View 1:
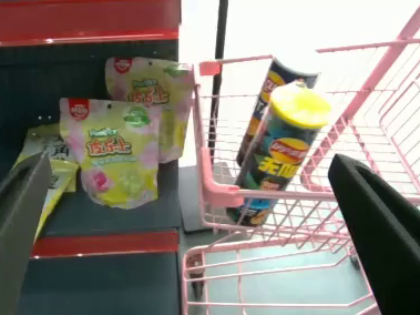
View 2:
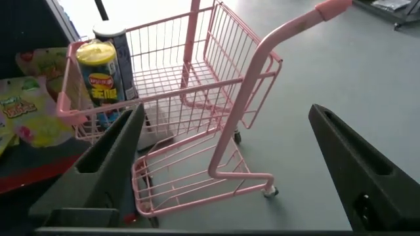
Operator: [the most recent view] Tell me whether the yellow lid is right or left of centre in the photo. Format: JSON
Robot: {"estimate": "left"}
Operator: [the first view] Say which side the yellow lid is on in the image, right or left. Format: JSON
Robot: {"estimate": "right"}
